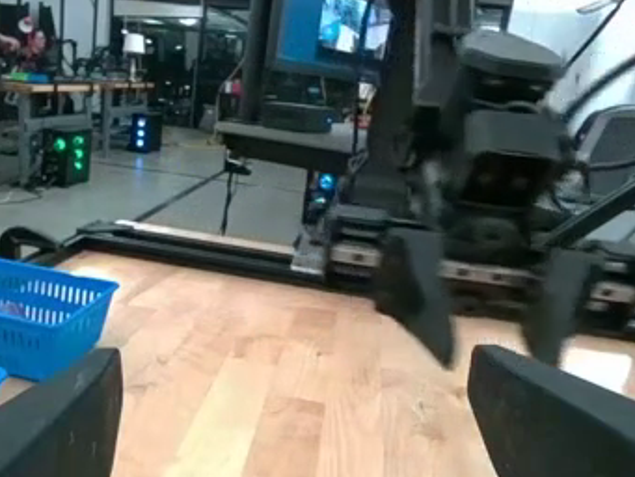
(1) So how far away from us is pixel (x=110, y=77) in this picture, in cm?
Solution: 457.2 cm.
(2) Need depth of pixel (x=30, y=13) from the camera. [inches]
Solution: 159.1 in.
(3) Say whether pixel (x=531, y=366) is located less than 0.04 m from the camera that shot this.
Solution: No.
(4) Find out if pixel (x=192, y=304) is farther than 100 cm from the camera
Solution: No.
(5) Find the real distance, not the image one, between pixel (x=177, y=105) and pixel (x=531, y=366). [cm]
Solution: 507.9 cm.
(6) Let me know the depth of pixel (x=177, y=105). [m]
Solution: 4.906 m.
